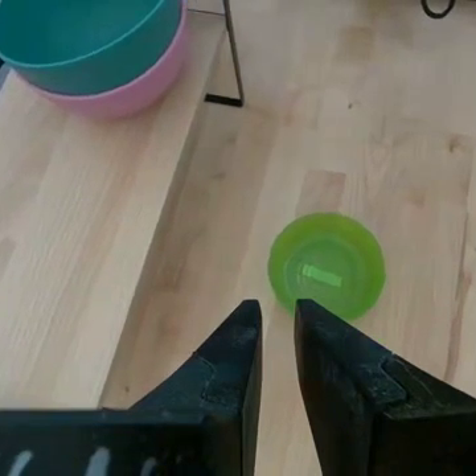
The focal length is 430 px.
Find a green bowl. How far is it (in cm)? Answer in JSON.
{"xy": [327, 262], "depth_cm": 47.8}
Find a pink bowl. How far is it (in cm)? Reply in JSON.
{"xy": [113, 105], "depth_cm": 33.3}
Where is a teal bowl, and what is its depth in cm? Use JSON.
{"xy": [79, 35], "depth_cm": 37.5}
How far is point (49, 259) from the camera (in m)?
0.36
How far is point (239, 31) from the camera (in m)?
0.58
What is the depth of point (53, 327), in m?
0.34
